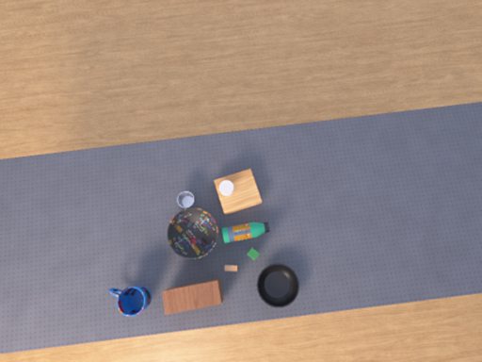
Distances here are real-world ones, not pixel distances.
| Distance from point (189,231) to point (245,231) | 172 mm |
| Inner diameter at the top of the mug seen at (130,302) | 71 mm |
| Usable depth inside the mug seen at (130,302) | 82 mm |
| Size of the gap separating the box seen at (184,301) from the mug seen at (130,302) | 49 mm |
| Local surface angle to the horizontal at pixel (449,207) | 0 deg |
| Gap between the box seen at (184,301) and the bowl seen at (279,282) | 100 mm |
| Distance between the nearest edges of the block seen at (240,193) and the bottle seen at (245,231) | 41 mm |
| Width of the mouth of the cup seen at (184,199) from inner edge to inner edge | 46 mm |
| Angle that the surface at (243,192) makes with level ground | 0 deg |
